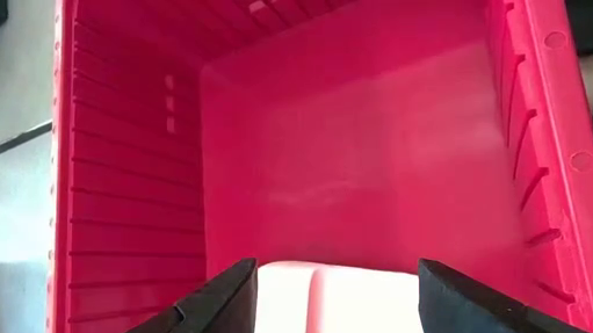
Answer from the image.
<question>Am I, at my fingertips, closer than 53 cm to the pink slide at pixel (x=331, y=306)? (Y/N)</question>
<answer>Y.</answer>
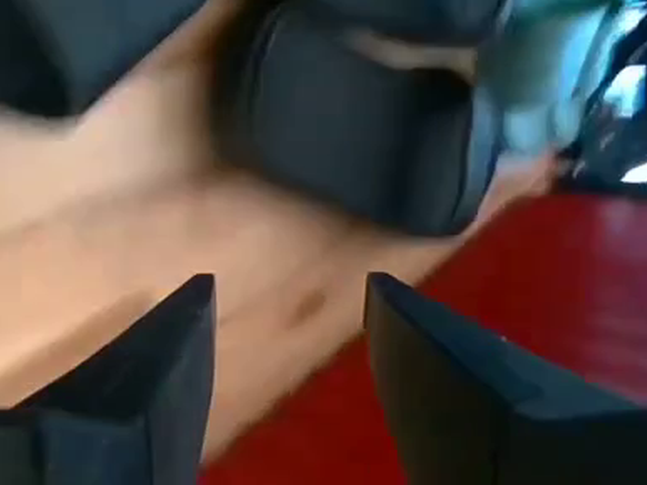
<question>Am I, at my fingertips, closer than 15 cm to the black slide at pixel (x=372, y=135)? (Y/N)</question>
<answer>N.</answer>
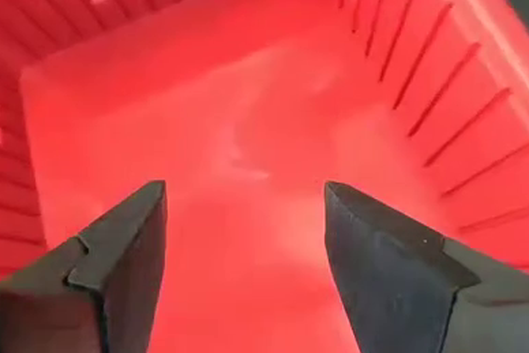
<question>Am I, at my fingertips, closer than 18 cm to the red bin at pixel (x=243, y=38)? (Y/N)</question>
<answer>N.</answer>
